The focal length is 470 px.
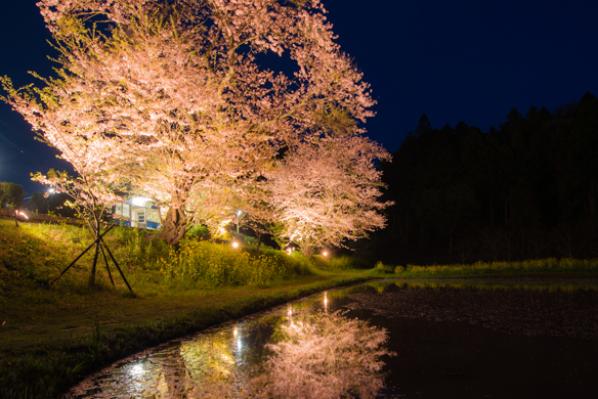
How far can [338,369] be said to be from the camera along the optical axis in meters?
5.53

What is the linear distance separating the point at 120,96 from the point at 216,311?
33.0ft

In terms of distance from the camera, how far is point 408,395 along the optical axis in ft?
14.4

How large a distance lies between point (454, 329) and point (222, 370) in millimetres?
4428

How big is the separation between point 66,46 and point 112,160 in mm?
4310

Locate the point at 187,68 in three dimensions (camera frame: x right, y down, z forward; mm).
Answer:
(-3827, -4561, 17575)

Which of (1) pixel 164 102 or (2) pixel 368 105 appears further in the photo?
(2) pixel 368 105

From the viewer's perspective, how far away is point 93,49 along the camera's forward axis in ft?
56.9

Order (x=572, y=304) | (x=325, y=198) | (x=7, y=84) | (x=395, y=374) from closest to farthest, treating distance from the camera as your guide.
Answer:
(x=395, y=374) < (x=572, y=304) < (x=7, y=84) < (x=325, y=198)

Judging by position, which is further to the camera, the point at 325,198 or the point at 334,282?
the point at 325,198

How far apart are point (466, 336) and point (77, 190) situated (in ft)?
48.0

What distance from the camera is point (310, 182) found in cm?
2836

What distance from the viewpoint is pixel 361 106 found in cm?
2210

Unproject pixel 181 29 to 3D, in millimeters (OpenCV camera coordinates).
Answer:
(-4339, -6370, 19060)

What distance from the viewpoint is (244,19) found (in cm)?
1885

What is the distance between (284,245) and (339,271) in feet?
13.0

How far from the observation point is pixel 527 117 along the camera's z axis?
217ft

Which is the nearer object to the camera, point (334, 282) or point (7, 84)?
point (7, 84)

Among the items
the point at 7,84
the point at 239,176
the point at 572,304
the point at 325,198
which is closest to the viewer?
the point at 572,304

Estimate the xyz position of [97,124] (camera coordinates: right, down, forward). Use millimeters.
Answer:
(-6735, -2478, 17061)

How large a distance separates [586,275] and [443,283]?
8431 millimetres

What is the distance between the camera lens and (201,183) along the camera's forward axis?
61.7 ft

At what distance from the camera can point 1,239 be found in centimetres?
1372
